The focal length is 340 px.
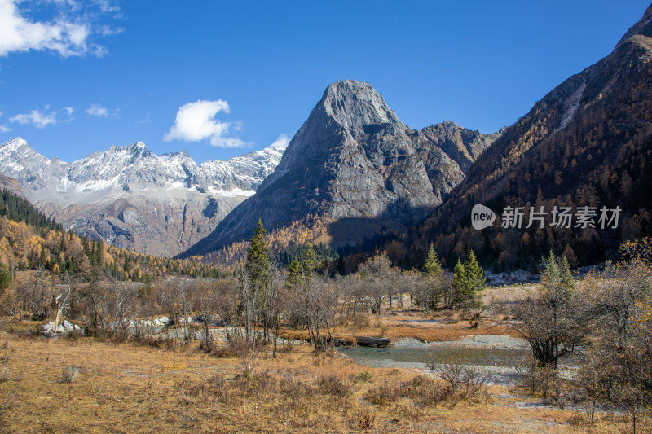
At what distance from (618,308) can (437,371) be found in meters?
15.0

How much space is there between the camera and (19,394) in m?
14.2

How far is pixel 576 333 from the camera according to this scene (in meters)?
23.0

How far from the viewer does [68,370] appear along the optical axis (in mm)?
16703

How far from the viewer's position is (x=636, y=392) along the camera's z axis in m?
13.2

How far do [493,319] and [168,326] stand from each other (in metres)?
59.9

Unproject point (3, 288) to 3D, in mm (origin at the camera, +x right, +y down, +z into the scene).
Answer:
(-62336, 13870, 66188)

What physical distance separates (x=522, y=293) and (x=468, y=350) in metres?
37.3

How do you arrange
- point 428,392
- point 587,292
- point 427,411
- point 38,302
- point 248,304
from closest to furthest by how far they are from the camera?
point 427,411, point 428,392, point 587,292, point 248,304, point 38,302

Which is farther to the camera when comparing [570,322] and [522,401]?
[570,322]

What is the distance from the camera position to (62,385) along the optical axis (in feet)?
53.0

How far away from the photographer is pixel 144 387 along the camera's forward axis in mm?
17578

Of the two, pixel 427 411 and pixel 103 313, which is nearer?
pixel 427 411

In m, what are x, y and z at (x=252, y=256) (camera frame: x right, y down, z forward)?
(-10.83, 5.74, 50.25)

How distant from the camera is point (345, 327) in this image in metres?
61.9

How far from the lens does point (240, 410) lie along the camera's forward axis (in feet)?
47.9

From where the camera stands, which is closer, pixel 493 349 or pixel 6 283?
pixel 493 349

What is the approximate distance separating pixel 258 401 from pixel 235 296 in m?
38.9

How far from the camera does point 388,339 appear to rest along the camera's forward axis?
50656mm

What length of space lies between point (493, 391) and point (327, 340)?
3120cm

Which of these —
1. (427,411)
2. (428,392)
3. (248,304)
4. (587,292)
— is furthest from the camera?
(248,304)

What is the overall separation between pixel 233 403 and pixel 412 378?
626 inches

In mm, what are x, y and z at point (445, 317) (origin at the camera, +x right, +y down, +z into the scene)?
(23744, 20098, 68062)
